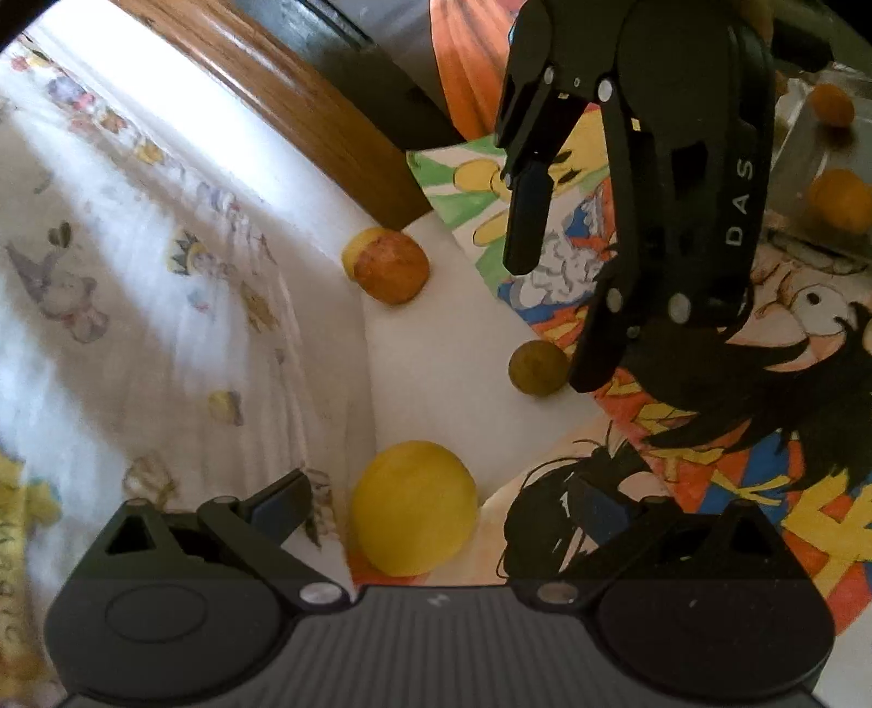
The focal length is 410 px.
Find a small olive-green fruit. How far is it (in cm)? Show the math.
Position in the image: (538, 366)
Edges: (533, 396), (544, 339)
Size in the image = sqrt((544 - 533)^2 + (396 - 339)^2) = 58 px
Real size: about 2.8 cm
Distance from the camera = focal length * real size / size in the image = 410 * 2.8 / 58 = 19.8 cm
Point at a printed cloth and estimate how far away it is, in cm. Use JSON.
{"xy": [137, 273], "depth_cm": 14.1}
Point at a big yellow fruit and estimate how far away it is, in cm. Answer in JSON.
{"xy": [415, 510], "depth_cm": 15.5}
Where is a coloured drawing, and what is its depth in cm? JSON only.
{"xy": [763, 436], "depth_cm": 10.9}
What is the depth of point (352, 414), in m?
0.268
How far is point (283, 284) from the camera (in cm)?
25.2
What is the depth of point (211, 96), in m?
0.295
